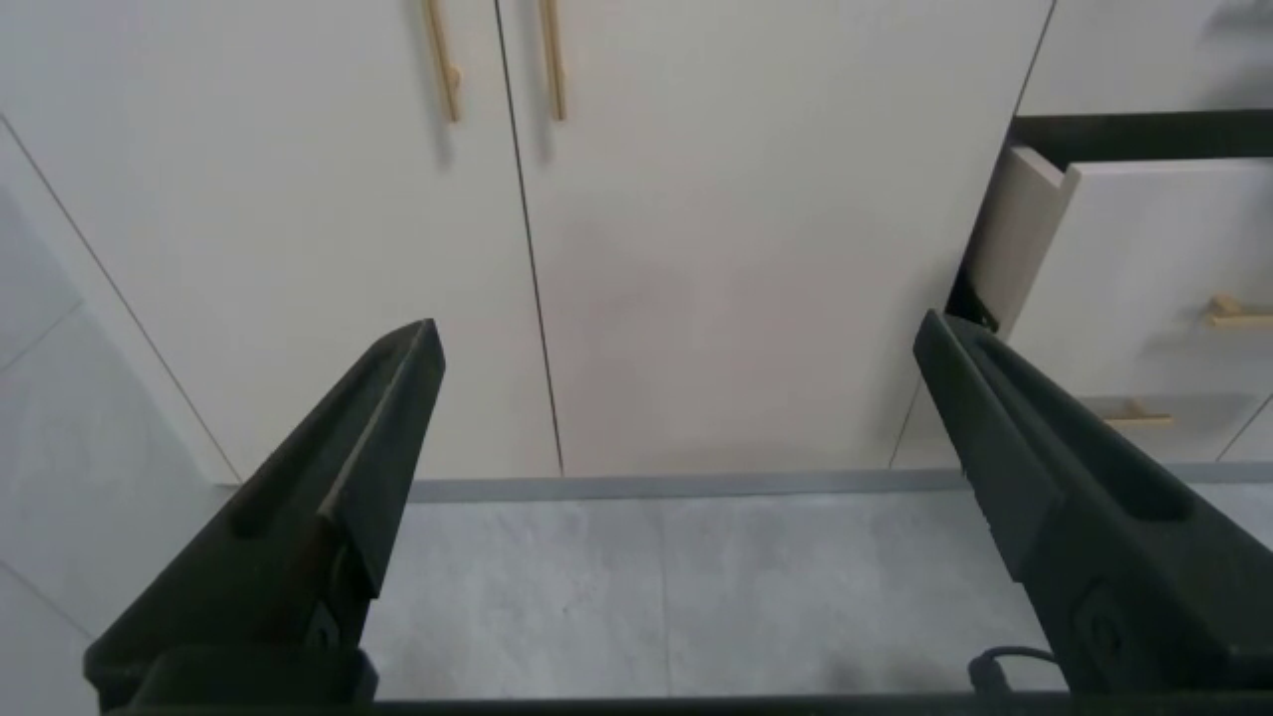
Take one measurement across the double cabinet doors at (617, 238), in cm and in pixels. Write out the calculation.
Actual span ~ 77.2 cm
Edge pixels: (88, 238), (965, 238)
Span in pixels = 965 - 88 = 877 px
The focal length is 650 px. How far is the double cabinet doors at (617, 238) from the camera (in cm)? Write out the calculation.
Depth = focal length * actual span / span in pixels = 650 * 77.2 / 877 = 57.2 cm
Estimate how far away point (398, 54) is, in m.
0.464
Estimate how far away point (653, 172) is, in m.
0.526
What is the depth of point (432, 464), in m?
0.753
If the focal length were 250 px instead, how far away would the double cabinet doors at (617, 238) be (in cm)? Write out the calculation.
Depth = focal length * actual span / span in pixels = 250 * 77.2 / 877 = 22.0 cm
